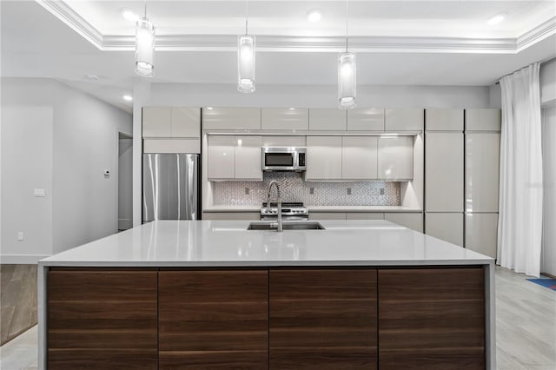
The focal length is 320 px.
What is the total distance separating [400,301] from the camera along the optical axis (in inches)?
64.2

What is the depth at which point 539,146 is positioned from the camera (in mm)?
3920

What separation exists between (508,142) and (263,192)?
354 centimetres

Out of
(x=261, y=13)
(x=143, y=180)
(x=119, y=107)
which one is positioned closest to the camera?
(x=261, y=13)

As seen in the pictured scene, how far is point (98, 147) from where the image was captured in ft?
19.4

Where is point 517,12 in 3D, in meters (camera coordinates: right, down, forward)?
(2.46, -1.77, 3.24)

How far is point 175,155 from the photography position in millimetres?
4445

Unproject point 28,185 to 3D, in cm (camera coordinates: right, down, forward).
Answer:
(-372, 1, 470)

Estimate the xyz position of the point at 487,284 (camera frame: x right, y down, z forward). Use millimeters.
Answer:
(1080, 512, 1623)

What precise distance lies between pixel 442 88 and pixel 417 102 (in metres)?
0.45

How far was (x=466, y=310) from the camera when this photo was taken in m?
1.63

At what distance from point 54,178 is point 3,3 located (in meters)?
2.77

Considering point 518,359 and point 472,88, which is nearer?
point 518,359

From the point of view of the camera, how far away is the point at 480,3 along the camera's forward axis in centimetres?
309

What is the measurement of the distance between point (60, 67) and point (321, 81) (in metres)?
3.54

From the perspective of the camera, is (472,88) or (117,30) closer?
(117,30)

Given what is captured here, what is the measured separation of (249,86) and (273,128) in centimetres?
233

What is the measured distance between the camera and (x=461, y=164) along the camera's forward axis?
4.58 meters

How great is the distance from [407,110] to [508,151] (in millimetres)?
1444

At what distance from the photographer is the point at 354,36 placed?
348cm

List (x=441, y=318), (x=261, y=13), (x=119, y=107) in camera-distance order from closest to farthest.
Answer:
(x=441, y=318) < (x=261, y=13) < (x=119, y=107)

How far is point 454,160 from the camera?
180 inches

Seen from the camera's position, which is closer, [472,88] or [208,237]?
[208,237]
